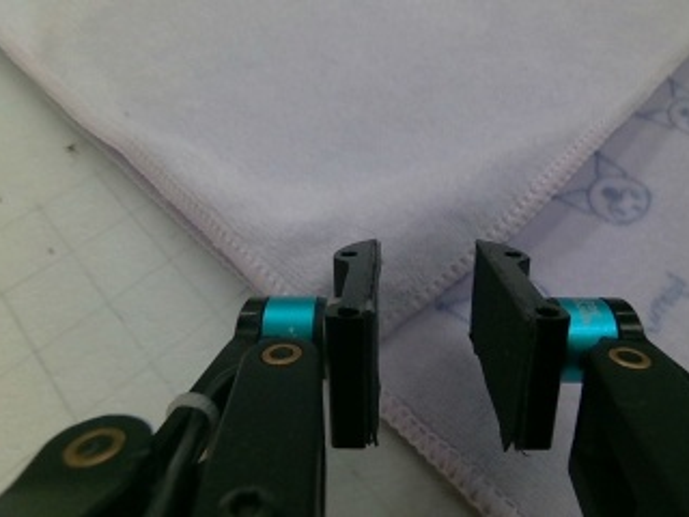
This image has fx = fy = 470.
1. For this photo, is the spot at pixel 110,61 or the spot at pixel 102,197 closer to the camera?
The spot at pixel 102,197 sits closer.
2. What's the depth to the spot at pixel 78,171? I need it in inches.
Roughly 6.3 inches.
3. Give the range difference of the spot at pixel 485,63 relative to the spot at pixel 113,231. I need it in inches.
My estimate is 1.0 inches.
4. Is the spot at pixel 362,296 less than 7 inches from the camera?
yes
5. Guess how far the spot at pixel 330,315 is from the lens. I need it in inches.
It's roughly 2.8 inches from the lens.
6. Give me the direct distance from the spot at pixel 113,231 to the spot at pixel 78,171. I need it in inches.
It's about 1.3 inches.
7. The spot at pixel 110,61 to the spot at pixel 330,315, how far? I need it in inches.
Straight line: 6.9 inches.
